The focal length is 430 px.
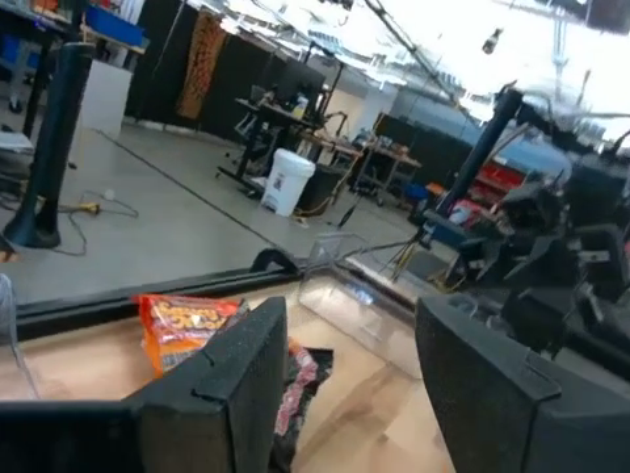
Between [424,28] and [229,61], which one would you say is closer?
[424,28]

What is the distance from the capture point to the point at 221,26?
5091 millimetres

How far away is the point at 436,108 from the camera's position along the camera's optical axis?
189.97 inches

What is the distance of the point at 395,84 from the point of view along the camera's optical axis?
4.873m

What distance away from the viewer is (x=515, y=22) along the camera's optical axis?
432.9 cm

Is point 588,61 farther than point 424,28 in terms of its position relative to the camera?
No

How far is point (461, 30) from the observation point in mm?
4514

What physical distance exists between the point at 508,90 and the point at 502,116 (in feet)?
0.229

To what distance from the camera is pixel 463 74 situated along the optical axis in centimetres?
461.1

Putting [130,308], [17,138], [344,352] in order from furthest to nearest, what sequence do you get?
[17,138]
[344,352]
[130,308]

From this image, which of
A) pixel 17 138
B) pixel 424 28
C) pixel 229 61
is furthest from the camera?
pixel 229 61

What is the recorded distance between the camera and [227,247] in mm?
3059

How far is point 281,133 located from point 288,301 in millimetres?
4159

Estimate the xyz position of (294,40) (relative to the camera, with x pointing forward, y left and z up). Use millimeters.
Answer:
(5086, 244, 2346)

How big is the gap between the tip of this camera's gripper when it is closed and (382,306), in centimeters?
62.6

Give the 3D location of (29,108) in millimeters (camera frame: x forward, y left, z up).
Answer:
(3155, 2141, 959)

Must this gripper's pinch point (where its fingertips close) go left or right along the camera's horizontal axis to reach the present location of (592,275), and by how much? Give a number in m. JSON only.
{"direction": "right", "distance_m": 0.280}

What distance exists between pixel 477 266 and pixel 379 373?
0.625 feet

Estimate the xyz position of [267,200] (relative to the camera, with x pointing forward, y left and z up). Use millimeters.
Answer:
(4365, 491, 368)

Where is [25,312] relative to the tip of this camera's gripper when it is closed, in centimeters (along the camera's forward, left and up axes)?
(27.2, 27.3, -4.9)

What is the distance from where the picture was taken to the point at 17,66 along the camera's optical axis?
3.659 metres

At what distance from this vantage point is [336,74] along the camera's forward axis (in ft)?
16.523

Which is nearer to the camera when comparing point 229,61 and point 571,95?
point 571,95

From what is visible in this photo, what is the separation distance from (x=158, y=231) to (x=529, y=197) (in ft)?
8.815

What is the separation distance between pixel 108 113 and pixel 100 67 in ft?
1.540

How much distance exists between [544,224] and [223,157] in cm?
529.7

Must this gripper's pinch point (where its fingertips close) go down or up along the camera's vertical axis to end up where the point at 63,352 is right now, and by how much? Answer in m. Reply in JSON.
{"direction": "down", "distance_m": 0.085}
